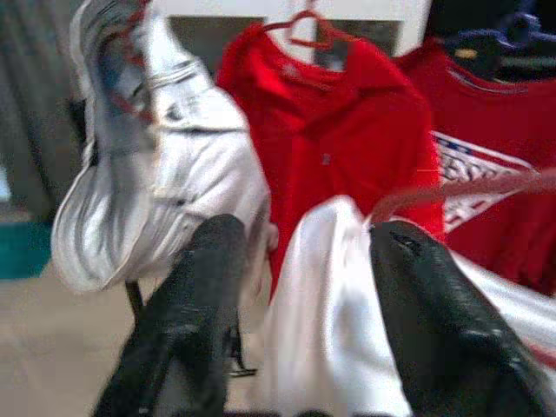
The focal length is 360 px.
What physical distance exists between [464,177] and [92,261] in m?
0.57

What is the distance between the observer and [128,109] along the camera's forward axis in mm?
511

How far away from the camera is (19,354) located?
1001 millimetres

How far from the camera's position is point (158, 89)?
0.40 metres

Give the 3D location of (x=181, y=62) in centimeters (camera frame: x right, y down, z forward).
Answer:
(-11.4, -16.7, 39.8)

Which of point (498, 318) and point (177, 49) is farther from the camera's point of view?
point (177, 49)

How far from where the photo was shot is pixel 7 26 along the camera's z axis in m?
1.05

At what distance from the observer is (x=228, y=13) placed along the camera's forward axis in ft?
2.92

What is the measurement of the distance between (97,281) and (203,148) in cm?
22.9

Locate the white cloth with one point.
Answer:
[321, 322]

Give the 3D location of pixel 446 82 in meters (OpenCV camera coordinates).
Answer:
(0.252, -0.194, 0.537)

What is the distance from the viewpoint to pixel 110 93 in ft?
1.65

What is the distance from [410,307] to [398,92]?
0.36m

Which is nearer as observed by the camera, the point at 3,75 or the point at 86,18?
the point at 86,18

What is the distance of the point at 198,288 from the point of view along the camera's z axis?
68mm

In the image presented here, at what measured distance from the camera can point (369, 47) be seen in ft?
1.29

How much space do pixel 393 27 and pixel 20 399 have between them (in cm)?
140.1

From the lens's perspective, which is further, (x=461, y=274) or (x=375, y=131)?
(x=375, y=131)
